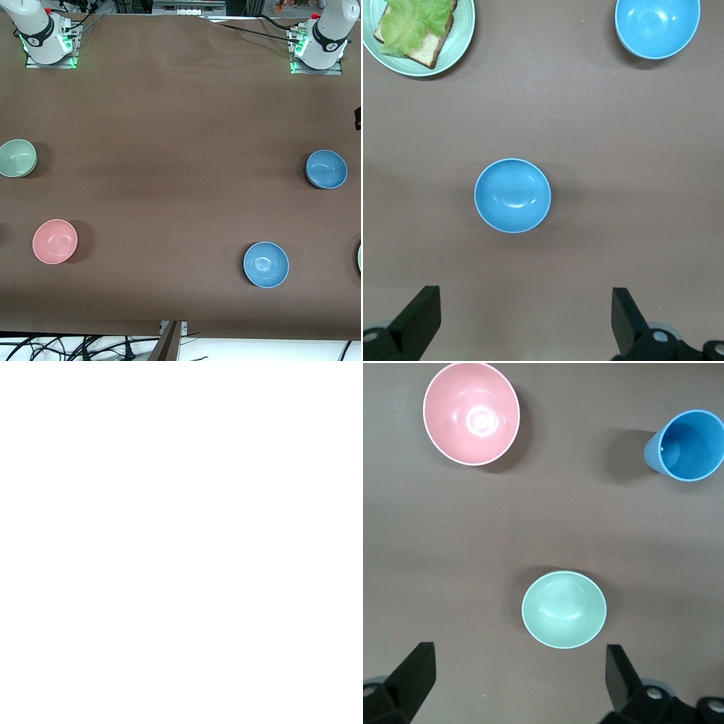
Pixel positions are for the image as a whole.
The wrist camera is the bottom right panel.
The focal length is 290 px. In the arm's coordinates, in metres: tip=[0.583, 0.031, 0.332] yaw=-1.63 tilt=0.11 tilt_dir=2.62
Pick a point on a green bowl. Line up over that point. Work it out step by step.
Green bowl: pixel (564, 610)
Going straight down, the gripper lands at: (543, 537)
Offset right in the image ≈ 0.036 m
Offset up in the image ≈ -0.129 m
Image right, in the arm's axes = (cos(yaw), sin(yaw)) = (cos(-1.63), sin(-1.63)) = (-0.059, -0.998)
Image up, in the arm's axes = (-sin(yaw), cos(yaw)) = (0.998, -0.059)
Move = offset right × image right + offset up × image up = 0.036 × (-0.059, -0.998) + (-0.129) × (0.998, -0.059) = (-0.131, -0.028) m
Target = tip + move = (0.583, 0.031) + (-0.131, -0.028) = (0.452, 0.003) m
Distance to move = √((-0.131)² + (-0.028)²) = 0.134 m
Lined up already (within 0.02 m)? 0.134 ≥ 0.02, so no
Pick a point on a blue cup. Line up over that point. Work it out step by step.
Blue cup: pixel (687, 446)
Going straight down, the gripper lands at: (543, 537)
Offset right in the image ≈ 0.214 m
Offset up in the image ≈ 0.142 m
Image right, in the arm's axes = (cos(yaw), sin(yaw)) = (cos(-1.63), sin(-1.63)) = (-0.059, -0.998)
Image up, in the arm's axes = (-sin(yaw), cos(yaw)) = (0.998, -0.059)
Move = offset right × image right + offset up × image up = 0.214 × (-0.059, -0.998) + 0.142 × (0.998, -0.059) = (0.129, -0.222) m
Target = tip + move = (0.583, 0.031) + (0.129, -0.222) = (0.712, -0.191) m
Distance to move = √(0.129² + (-0.222)²) = 0.257 m
Lined up already (within 0.02 m)? 0.257 ≥ 0.02, so no
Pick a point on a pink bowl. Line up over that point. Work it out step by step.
Pink bowl: pixel (471, 412)
Going straight down, the gripper lands at: (543, 537)
Offset right in the image ≈ -0.107 m
Offset up in the image ≈ 0.197 m
Image right, in the arm's axes = (cos(yaw), sin(yaw)) = (cos(-1.63), sin(-1.63)) = (-0.059, -0.998)
Image up, in the arm's axes = (-sin(yaw), cos(yaw)) = (0.998, -0.059)
Move = offset right × image right + offset up × image up = -0.107 × (-0.059, -0.998) + 0.197 × (0.998, -0.059) = (0.203, 0.095) m
Target = tip + move = (0.583, 0.031) + (0.203, 0.095) = (0.786, 0.126) m
Distance to move = √(0.203² + 0.095²) = 0.224 m
Lined up already (within 0.02 m)? 0.224 ≥ 0.02, so no
